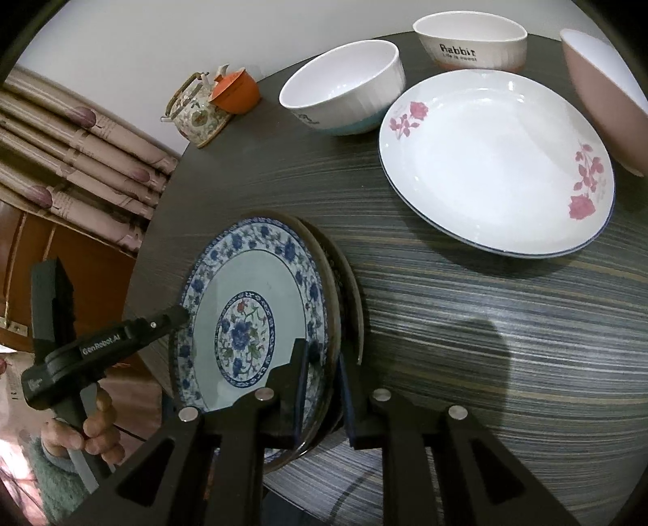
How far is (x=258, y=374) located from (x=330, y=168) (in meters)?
0.176

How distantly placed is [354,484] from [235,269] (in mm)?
183

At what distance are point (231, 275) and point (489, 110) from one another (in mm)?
254

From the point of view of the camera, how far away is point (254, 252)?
185 millimetres

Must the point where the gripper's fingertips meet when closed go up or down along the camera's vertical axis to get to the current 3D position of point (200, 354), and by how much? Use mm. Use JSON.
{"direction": "down", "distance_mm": 32}

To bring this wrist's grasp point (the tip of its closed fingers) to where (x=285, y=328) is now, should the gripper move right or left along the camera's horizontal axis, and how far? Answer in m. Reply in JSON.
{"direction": "left", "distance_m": 0.021}

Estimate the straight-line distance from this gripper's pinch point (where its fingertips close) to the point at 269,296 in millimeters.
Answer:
58

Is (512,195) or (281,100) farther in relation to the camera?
(281,100)

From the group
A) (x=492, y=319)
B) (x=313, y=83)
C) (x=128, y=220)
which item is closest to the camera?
(x=492, y=319)

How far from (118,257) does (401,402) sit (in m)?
0.981

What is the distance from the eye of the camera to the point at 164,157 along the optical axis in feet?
2.437

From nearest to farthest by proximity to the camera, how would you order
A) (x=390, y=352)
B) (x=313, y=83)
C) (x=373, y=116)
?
(x=390, y=352), (x=373, y=116), (x=313, y=83)

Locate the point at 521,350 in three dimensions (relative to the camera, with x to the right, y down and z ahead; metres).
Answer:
(0.108, 0.038, 0.095)

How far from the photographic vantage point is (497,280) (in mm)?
113

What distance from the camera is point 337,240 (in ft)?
0.581

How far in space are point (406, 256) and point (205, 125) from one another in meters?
0.445

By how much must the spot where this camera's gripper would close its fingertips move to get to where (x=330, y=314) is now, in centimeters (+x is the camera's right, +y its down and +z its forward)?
(0.5, -2.0, -1.4)

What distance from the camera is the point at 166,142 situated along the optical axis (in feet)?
2.297

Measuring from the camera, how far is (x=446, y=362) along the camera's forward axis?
0.117 meters

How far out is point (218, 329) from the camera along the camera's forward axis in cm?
19.6

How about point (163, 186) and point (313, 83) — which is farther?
point (163, 186)

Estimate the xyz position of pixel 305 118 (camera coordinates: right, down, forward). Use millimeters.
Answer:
(-9, -128, 171)

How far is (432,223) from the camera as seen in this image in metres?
0.111

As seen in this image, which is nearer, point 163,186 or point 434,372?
point 434,372

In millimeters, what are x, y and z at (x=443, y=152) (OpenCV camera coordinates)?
(88, -88, 143)

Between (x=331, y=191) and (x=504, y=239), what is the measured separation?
0.449ft

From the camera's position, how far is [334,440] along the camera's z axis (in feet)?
0.439
